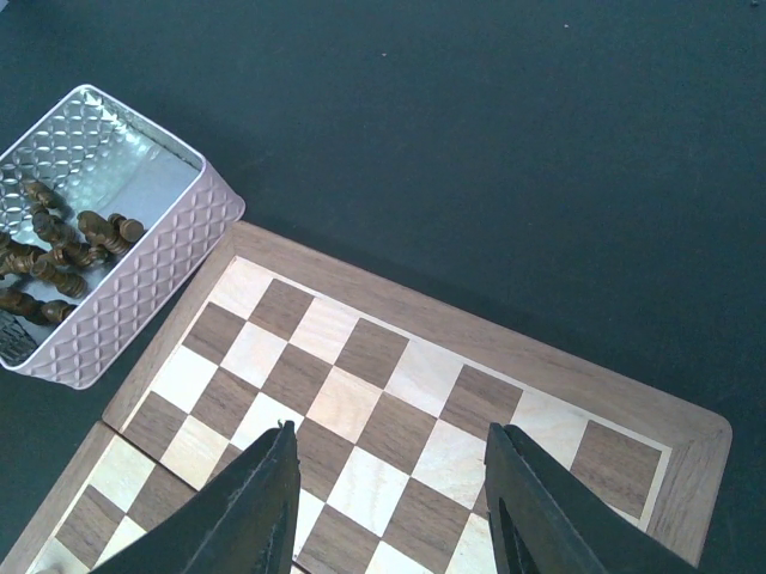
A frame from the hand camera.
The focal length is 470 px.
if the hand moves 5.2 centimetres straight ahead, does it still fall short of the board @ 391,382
Yes
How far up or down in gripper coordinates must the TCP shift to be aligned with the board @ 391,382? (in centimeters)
In gripper coordinates, the vertical correction needed to align with the board @ 391,382 is 7.4 centimetres down.
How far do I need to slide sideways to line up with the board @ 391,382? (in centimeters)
0.2 centimetres to the right to line up with the board @ 391,382.
